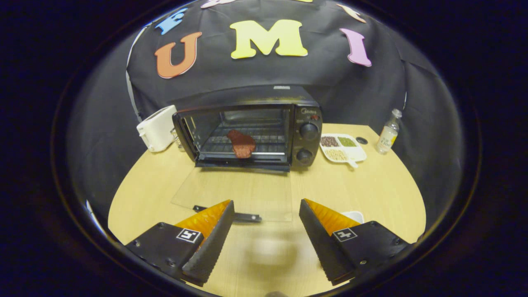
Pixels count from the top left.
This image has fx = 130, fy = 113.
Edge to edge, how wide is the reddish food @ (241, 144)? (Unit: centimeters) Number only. 6
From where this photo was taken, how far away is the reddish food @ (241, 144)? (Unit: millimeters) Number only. 340
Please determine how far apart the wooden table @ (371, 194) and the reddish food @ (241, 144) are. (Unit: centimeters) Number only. 39
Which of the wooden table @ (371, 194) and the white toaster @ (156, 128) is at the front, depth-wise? wooden table
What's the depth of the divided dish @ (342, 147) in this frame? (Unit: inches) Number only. 16
